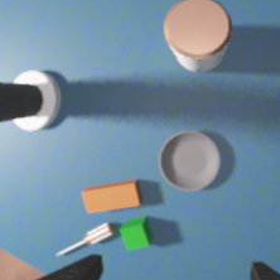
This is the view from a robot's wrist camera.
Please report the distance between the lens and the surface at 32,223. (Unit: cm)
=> 47.0 cm.
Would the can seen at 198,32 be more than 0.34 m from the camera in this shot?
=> No.
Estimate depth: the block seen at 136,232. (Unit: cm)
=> 39.1 cm.
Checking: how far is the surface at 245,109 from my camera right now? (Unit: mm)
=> 371 mm.
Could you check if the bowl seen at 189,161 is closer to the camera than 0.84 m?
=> Yes.
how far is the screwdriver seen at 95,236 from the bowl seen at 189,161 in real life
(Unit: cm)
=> 18.7 cm.
